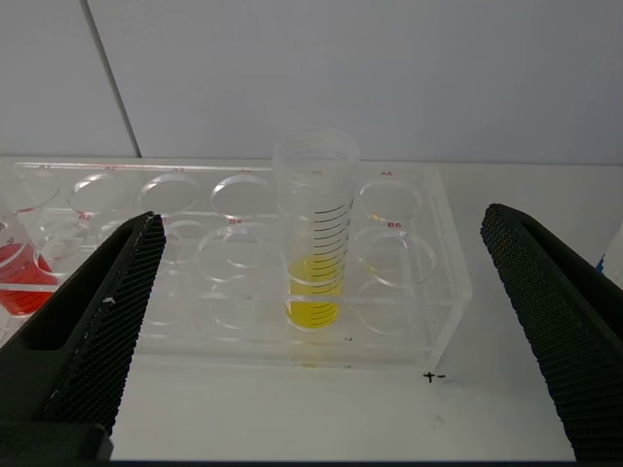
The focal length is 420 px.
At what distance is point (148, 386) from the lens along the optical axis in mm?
214

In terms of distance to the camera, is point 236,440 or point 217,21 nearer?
point 236,440

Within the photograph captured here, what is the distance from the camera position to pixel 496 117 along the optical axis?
12.40 inches

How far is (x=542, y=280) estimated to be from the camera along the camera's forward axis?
0.097 meters

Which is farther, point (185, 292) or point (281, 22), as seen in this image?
point (281, 22)

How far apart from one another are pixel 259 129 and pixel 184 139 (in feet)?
0.200

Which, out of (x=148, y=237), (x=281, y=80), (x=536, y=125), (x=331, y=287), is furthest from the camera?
(x=536, y=125)

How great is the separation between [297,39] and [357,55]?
0.040m

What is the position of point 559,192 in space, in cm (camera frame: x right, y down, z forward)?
(18.3, -3.0, 32.1)

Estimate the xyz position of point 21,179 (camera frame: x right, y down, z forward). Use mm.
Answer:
(-157, -29, 220)

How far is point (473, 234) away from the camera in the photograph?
29.2 cm

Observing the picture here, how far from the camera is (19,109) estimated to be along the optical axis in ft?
1.017

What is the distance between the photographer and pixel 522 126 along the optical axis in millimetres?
321

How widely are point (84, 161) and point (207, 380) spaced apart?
23.0 cm

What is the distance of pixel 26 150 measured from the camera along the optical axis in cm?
34.0

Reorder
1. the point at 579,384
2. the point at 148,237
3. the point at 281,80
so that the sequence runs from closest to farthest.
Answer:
the point at 579,384 < the point at 148,237 < the point at 281,80

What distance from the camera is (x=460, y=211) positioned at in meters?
0.306

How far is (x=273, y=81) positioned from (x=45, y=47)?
15.5 centimetres

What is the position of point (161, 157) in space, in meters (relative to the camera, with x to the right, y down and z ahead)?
(-0.124, -0.062, 0.343)

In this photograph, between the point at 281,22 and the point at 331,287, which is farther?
the point at 281,22

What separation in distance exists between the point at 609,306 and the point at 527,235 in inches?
0.98

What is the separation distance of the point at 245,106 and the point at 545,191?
23.2 centimetres

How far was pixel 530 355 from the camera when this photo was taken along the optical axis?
232mm
